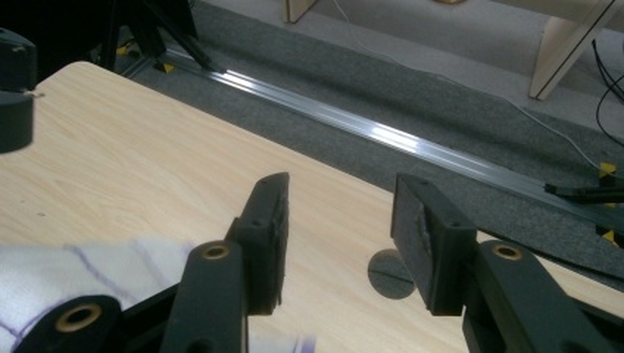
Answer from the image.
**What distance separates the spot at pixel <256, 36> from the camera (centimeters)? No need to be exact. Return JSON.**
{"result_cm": 151}

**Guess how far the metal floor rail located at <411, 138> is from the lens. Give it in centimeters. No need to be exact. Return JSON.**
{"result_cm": 116}

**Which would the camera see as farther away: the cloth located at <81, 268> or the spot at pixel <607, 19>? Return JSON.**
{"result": "spot at pixel <607, 19>"}

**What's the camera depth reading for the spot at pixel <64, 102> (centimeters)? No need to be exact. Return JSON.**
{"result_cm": 43}

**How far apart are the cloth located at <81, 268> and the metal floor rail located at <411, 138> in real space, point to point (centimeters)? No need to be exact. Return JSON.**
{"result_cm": 106}

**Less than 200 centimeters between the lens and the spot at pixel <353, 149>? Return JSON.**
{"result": true}

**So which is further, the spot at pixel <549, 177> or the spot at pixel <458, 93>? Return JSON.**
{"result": "spot at pixel <458, 93>"}

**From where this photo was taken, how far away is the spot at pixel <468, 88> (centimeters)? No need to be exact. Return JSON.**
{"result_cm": 132}

